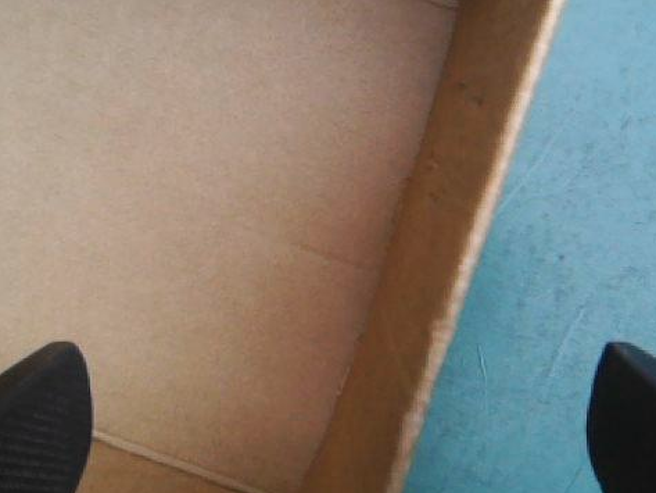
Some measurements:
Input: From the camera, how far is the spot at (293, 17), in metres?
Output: 0.226 metres
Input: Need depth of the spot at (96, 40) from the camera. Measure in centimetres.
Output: 23.0 centimetres
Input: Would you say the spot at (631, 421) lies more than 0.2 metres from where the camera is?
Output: no
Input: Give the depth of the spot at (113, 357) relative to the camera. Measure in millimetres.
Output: 237 millimetres
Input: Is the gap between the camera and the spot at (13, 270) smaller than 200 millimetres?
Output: no
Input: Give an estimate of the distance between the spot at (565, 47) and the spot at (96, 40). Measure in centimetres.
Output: 15.6 centimetres
